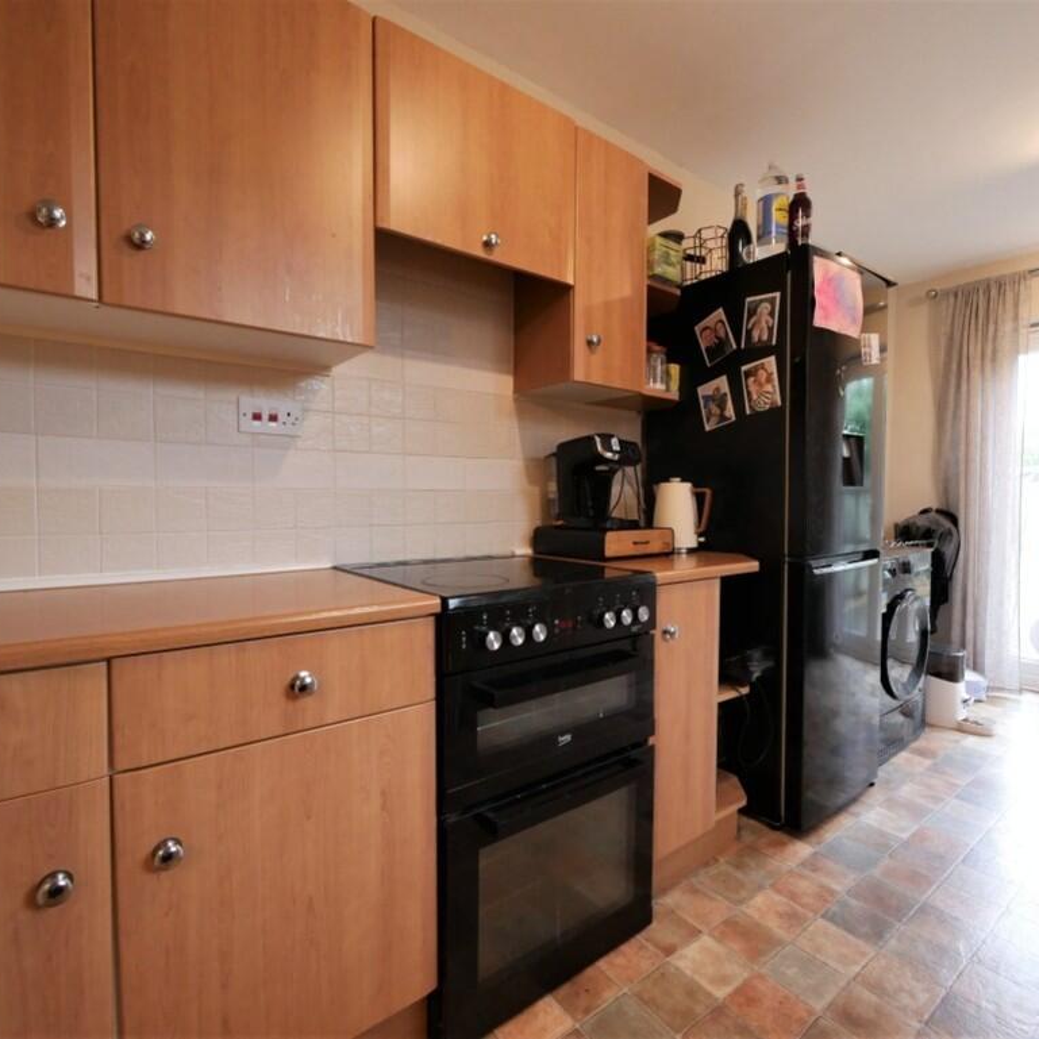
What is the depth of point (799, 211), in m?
1.77
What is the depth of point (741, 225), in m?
1.92
